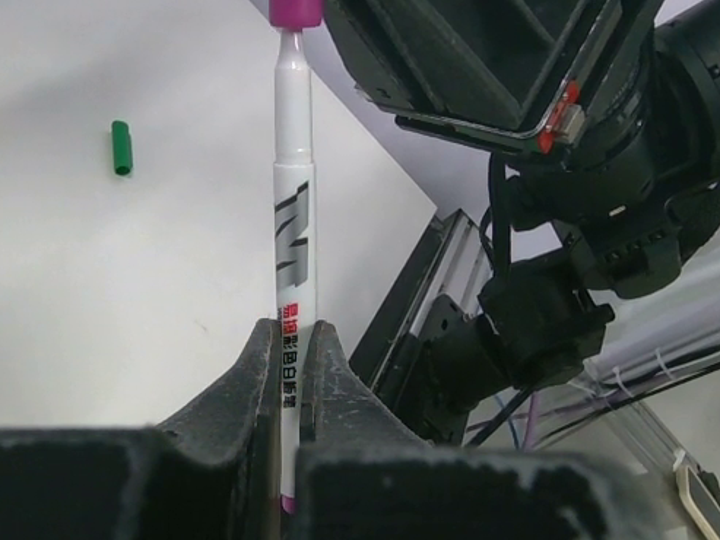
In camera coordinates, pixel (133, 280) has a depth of 339 mm.
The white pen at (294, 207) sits 130 mm from the camera.
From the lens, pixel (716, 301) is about 643 mm away.
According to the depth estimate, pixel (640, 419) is 766 mm from the camera.
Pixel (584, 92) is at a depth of 163 mm.
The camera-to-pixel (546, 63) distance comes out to 152 mm.
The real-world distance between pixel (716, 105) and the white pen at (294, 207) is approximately 180 mm.
